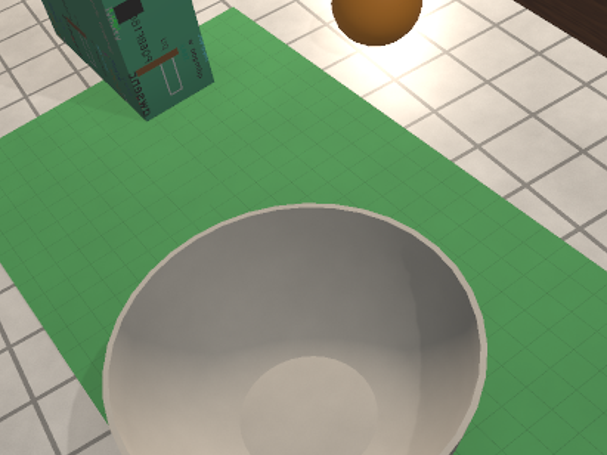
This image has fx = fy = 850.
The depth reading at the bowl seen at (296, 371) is 472 mm.
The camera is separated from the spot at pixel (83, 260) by 556 mm.
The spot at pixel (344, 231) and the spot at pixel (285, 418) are 105 mm apart.
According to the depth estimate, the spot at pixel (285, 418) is 453 mm from the camera.
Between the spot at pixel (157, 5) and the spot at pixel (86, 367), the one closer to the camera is the spot at pixel (86, 367).
